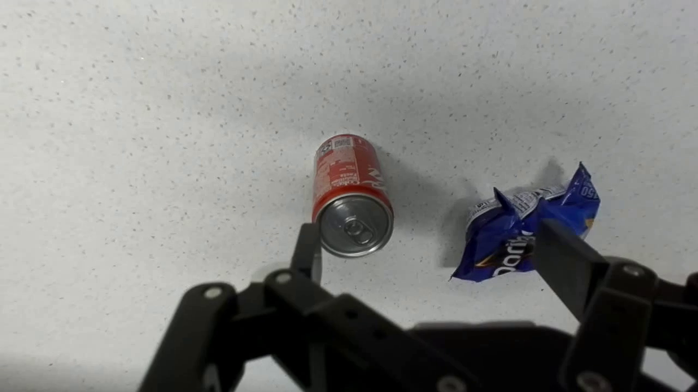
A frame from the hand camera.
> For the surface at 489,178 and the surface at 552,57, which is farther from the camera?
surface at 489,178
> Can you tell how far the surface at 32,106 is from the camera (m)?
0.316
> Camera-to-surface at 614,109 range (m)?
0.351
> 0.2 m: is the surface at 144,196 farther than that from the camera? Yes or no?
yes
